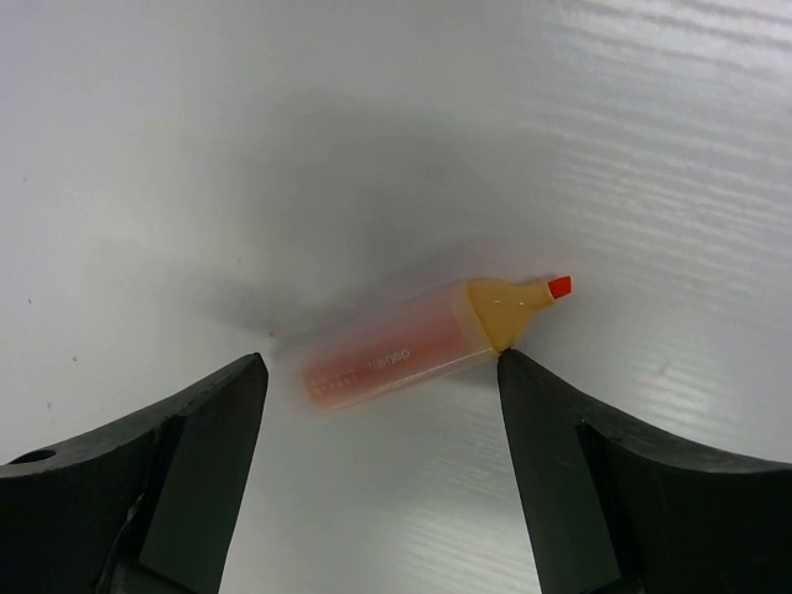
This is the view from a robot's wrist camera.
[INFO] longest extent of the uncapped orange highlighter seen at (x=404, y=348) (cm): 9.4
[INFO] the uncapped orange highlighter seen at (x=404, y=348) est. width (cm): 2.4
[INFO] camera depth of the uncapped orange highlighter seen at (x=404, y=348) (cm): 15.2
